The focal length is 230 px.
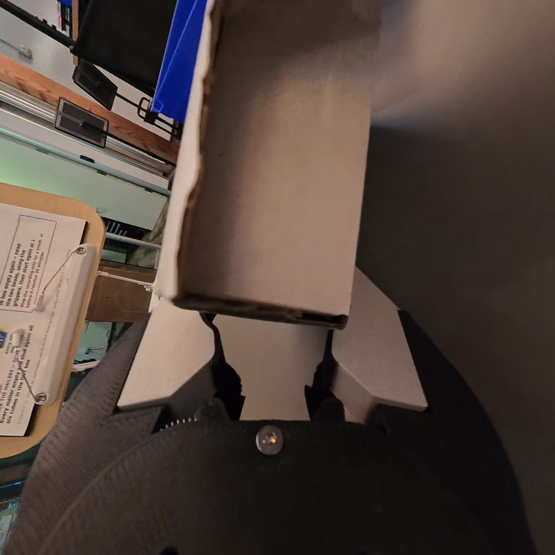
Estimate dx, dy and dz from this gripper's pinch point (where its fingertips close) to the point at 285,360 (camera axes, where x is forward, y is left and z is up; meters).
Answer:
(0.027, -0.007, -0.078)

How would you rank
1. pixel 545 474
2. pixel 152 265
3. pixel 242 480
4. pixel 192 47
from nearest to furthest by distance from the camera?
pixel 242 480 < pixel 545 474 < pixel 192 47 < pixel 152 265

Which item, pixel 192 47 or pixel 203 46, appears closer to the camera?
pixel 203 46

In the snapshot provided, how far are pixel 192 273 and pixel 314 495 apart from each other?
0.174ft

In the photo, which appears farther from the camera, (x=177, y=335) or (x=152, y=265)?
(x=152, y=265)

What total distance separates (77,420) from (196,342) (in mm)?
33

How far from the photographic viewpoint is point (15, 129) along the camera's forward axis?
9.230 ft

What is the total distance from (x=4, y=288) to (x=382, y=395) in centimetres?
44.7

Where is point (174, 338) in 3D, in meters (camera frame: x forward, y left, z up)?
(0.079, 0.035, -0.021)

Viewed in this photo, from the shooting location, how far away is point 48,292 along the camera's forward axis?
31.2 centimetres

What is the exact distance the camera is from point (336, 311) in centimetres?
6.3

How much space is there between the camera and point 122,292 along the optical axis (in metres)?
2.372

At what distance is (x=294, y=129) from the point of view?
0.215ft

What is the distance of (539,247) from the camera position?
90mm

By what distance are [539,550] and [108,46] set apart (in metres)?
1.126

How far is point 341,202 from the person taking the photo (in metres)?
0.065

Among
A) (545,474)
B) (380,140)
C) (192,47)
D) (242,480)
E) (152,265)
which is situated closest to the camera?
(242,480)

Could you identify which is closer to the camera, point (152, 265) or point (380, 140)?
point (380, 140)

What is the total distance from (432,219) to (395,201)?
0.083ft

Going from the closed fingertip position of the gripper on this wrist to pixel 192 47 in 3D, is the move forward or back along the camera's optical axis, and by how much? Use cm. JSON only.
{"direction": "forward", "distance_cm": 8.2}

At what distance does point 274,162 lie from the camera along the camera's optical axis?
6.4cm

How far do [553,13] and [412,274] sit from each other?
123 millimetres

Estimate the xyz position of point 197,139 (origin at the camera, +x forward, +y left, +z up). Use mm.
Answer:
(61, 21, 36)

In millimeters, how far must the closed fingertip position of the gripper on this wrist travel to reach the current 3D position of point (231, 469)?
119

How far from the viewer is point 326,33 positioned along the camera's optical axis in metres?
0.069

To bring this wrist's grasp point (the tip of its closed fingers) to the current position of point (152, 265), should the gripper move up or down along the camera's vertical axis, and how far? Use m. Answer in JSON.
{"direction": "up", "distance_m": 0.189}

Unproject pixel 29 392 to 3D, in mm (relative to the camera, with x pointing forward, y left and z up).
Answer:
(292, 311, -145)
